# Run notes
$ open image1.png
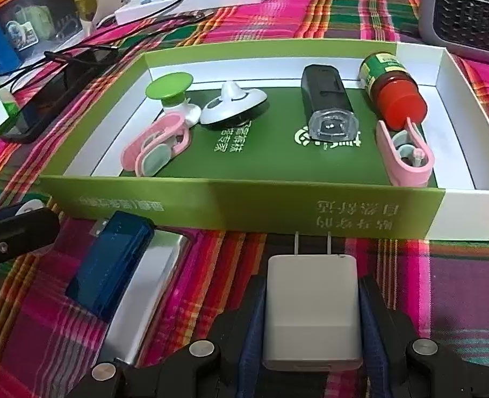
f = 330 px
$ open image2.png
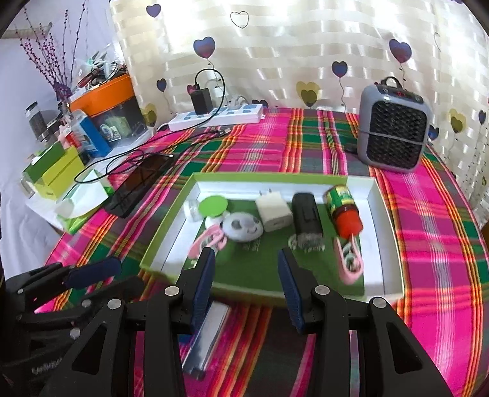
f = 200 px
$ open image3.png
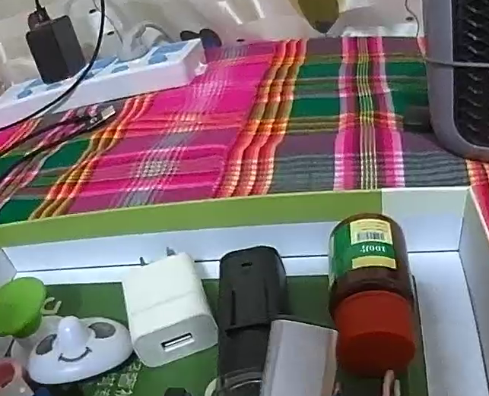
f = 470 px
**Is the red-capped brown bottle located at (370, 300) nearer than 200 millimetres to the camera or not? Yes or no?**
yes

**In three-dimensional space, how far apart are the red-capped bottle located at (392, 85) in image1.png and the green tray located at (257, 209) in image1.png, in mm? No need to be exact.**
around 110 millimetres

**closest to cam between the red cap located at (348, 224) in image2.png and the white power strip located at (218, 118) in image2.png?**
the red cap

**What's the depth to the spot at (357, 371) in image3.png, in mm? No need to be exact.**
around 144 millimetres

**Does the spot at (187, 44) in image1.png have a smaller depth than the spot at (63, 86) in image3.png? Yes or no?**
yes

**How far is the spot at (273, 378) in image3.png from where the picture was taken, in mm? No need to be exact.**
around 120 millimetres

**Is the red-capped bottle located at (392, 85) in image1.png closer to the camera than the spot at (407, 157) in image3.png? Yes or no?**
yes

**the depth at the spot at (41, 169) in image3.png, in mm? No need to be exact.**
around 350 millimetres

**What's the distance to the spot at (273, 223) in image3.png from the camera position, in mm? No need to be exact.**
around 197 millimetres

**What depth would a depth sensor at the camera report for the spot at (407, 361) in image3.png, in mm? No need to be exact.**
around 138 millimetres

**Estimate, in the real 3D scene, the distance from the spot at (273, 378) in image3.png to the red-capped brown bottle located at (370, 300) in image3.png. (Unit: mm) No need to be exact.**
around 44 millimetres

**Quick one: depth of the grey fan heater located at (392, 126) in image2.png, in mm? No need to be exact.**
around 204 millimetres

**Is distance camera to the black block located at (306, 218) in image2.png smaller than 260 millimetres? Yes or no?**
yes

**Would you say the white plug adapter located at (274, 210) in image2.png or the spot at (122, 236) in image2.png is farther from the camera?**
the spot at (122, 236) in image2.png

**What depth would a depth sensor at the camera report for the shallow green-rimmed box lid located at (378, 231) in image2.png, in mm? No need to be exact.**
around 177 millimetres

